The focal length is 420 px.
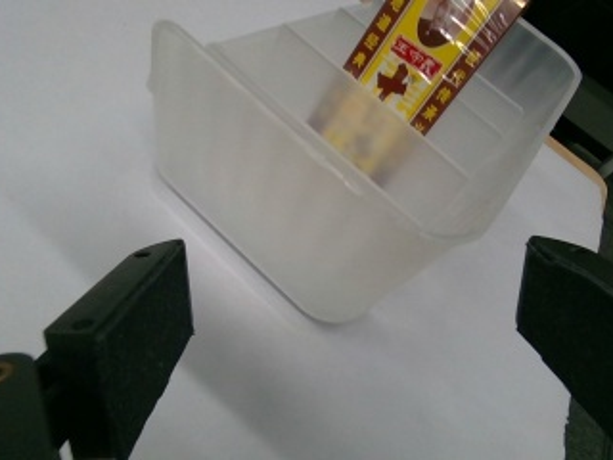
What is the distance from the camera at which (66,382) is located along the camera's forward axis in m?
0.063

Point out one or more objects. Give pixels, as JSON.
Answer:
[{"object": "clear plastic box", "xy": [317, 238]}]

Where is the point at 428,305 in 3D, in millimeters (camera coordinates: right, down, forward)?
(68, 42, 230)

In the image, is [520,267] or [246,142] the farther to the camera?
[520,267]

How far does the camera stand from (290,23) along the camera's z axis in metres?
0.226

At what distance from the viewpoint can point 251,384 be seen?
0.568 feet

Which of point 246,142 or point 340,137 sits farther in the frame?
point 340,137

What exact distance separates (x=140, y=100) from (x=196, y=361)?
0.494ft

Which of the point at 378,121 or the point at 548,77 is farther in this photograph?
the point at 548,77

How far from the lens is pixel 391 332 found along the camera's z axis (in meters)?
0.212

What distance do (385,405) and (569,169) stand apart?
0.316 meters

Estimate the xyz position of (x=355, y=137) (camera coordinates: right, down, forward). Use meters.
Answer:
(0.026, -0.049, 0.220)

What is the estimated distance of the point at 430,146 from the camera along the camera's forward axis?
19.8 centimetres

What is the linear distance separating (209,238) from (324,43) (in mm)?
149

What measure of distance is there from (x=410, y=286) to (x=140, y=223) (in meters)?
0.145

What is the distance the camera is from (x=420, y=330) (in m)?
0.219

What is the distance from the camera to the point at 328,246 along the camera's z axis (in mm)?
153

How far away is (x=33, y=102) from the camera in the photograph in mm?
211
